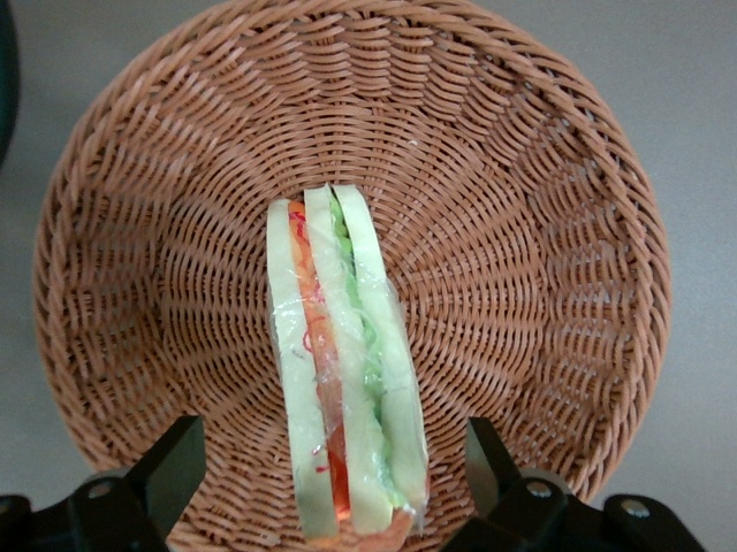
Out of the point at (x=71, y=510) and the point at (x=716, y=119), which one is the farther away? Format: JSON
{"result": "point at (x=716, y=119)"}
